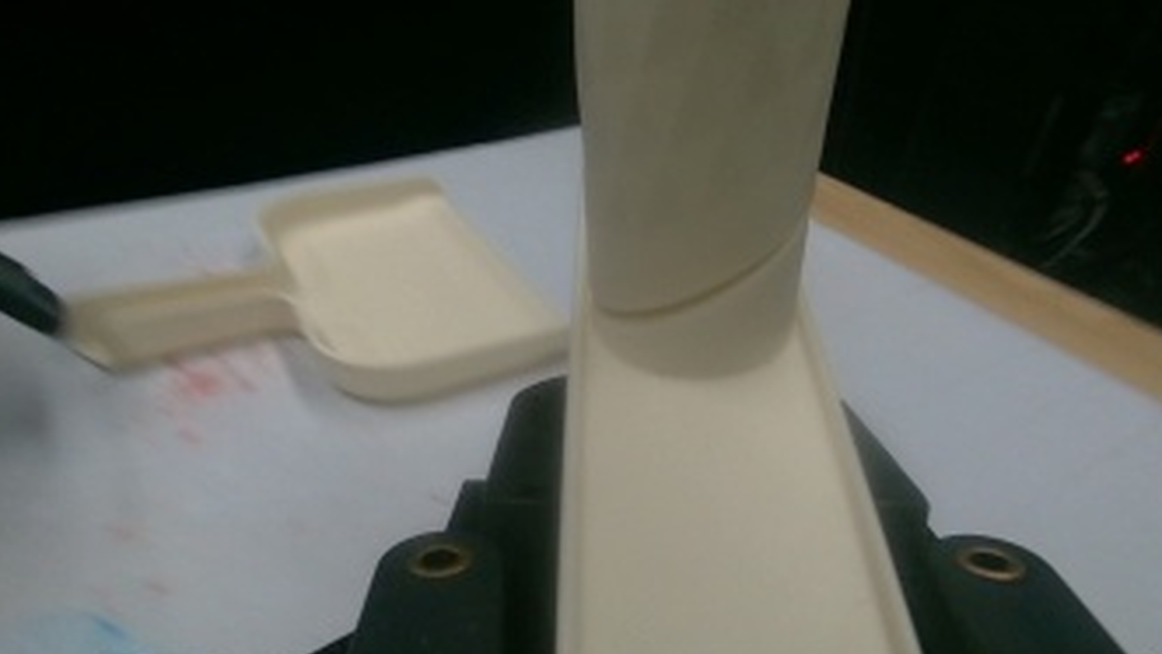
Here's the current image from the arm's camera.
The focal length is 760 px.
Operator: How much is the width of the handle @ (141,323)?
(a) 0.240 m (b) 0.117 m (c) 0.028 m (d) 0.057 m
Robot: (c)
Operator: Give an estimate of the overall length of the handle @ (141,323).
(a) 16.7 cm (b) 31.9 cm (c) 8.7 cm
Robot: (c)
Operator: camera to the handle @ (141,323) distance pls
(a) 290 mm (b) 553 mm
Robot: (a)
